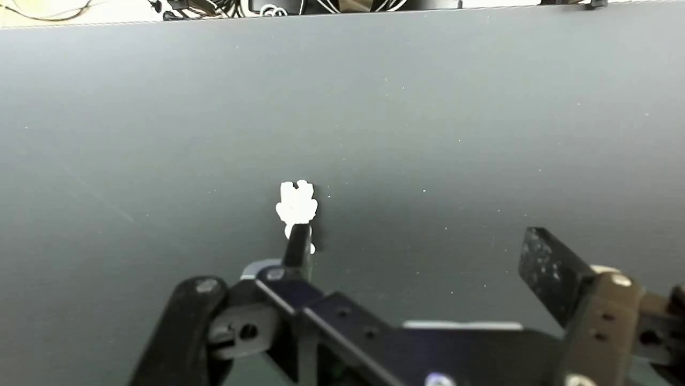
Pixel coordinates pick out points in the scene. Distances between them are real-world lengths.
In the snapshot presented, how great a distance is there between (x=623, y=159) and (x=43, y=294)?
2.571ft

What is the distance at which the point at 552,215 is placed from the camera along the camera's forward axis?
0.511 metres

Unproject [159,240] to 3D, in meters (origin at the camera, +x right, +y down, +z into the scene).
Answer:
(-0.244, 0.060, 0.518)

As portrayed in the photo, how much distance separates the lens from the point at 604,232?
517 millimetres

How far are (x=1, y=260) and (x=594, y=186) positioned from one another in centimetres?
78.3

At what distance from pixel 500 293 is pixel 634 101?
0.290 metres

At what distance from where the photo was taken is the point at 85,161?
48.9cm

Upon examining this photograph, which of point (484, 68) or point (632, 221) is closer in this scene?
point (484, 68)

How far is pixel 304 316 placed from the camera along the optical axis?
0.303 ft

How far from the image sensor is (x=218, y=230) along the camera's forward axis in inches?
20.25

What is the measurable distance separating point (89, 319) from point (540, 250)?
0.609 m

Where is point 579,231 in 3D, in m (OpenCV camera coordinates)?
(0.308, 0.048, 0.517)

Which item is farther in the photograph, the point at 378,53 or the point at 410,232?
the point at 410,232

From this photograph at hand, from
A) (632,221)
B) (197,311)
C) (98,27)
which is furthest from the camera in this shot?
(632,221)

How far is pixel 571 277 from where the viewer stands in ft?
0.416

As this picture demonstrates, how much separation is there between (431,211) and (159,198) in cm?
34.9

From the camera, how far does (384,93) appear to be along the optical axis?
46.7cm

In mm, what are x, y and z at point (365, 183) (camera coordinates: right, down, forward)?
(26, -14, 497)

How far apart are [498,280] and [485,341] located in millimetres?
485

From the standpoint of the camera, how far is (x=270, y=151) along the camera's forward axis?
48.5 centimetres

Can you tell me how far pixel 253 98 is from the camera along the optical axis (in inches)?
18.43

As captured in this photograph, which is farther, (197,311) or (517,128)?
(517,128)

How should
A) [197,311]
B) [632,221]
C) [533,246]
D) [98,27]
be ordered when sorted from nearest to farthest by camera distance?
[197,311], [533,246], [98,27], [632,221]
